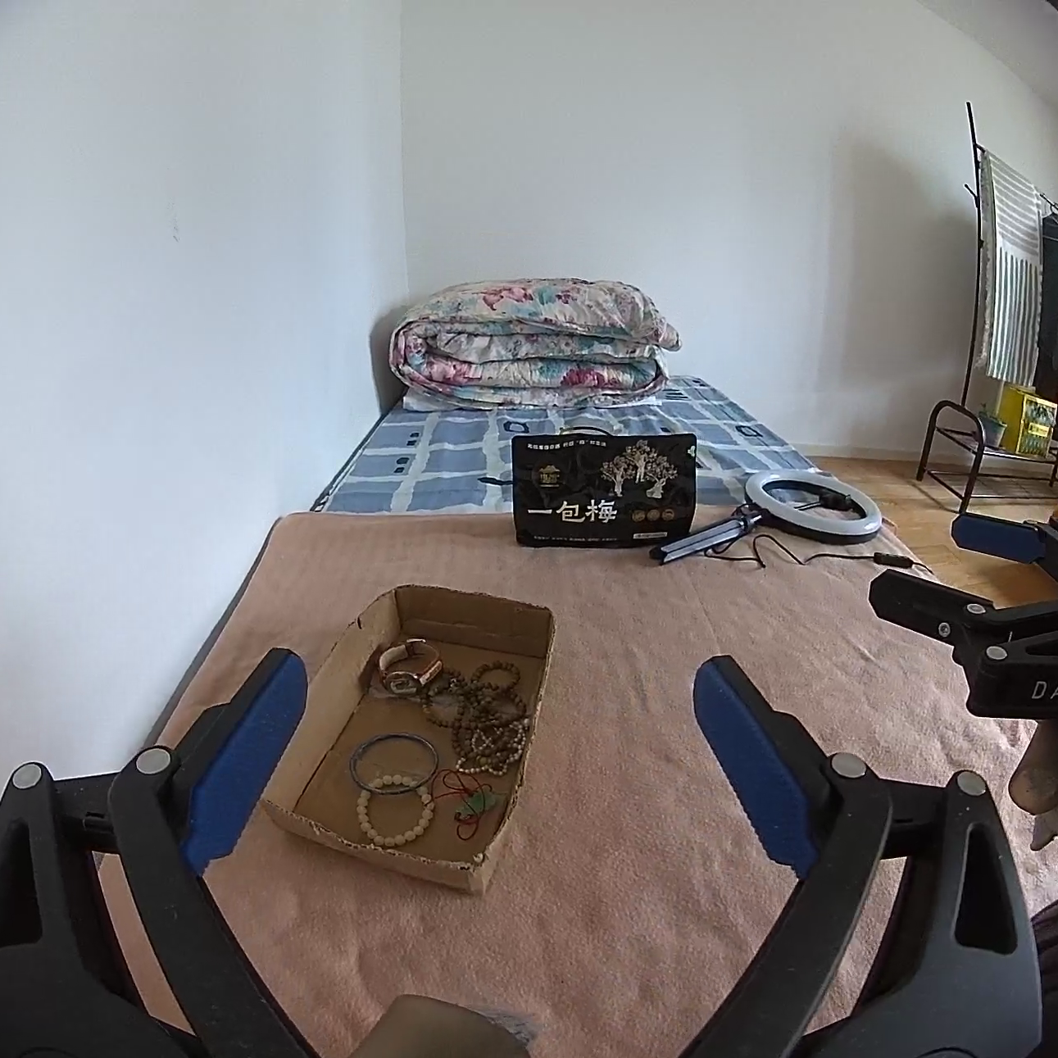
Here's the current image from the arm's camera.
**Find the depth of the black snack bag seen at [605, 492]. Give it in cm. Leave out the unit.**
62.5

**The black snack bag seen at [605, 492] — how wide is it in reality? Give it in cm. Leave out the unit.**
14.5

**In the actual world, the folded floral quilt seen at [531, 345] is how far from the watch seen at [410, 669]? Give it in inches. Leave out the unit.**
38.5

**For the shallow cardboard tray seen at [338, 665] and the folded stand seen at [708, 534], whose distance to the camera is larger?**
folded stand

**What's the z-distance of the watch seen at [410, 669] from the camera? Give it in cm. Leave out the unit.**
45.1

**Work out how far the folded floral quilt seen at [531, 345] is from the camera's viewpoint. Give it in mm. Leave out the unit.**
1224

